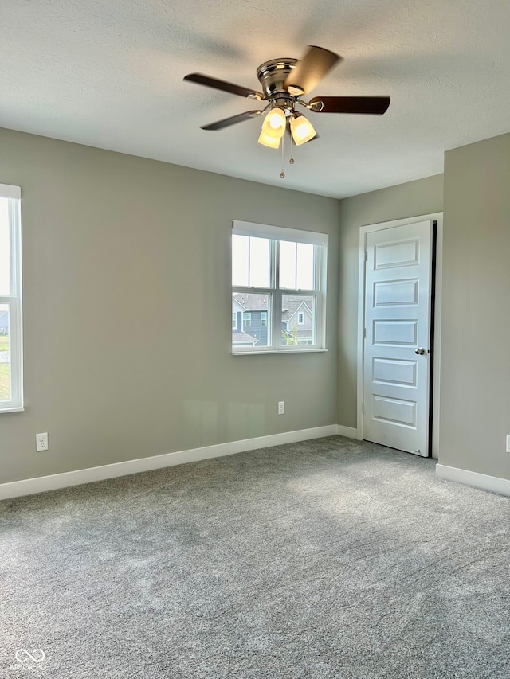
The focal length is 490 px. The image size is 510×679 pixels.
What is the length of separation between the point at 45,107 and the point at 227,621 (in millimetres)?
2929

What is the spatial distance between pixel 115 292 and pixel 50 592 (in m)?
2.18

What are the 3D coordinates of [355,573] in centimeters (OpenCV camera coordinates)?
(48, 113, 234)

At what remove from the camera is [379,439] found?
4.78m

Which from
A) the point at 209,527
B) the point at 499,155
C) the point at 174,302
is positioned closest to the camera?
the point at 209,527

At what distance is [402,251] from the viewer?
451 centimetres

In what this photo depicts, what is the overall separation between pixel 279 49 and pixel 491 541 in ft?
9.05

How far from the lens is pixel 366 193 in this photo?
4.90 m

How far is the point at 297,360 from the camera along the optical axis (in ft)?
16.1

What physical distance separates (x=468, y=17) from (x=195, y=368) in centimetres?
304

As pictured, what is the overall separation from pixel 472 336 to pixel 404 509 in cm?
136

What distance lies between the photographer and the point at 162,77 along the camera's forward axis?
8.27ft

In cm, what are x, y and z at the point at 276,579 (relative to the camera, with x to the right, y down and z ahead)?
(10, 113, 229)

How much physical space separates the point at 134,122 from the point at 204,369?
2030 millimetres

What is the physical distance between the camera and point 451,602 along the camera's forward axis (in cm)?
211

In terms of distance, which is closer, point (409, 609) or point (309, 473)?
point (409, 609)

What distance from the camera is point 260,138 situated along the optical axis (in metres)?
2.40

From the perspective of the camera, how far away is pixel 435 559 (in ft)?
8.12

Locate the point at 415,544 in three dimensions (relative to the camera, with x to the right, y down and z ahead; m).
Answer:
(0.87, 1.12, 2.64)

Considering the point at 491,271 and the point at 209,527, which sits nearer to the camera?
the point at 209,527

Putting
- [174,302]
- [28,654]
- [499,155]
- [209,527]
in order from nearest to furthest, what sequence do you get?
[28,654]
[209,527]
[499,155]
[174,302]

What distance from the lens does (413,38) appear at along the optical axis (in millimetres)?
2166
